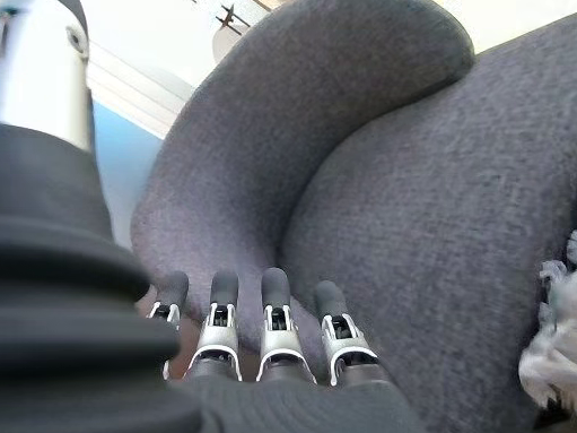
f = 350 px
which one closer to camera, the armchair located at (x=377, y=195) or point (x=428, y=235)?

Point (x=428, y=235).

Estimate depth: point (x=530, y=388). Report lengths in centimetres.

About 41cm.

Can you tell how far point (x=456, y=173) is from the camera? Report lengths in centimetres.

About 54cm.

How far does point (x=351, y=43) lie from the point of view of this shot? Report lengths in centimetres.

About 71cm.

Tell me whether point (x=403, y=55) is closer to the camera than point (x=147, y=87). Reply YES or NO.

YES.

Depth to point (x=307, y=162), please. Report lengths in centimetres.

About 95cm.

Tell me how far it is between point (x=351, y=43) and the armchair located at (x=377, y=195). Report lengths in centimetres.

About 30cm.

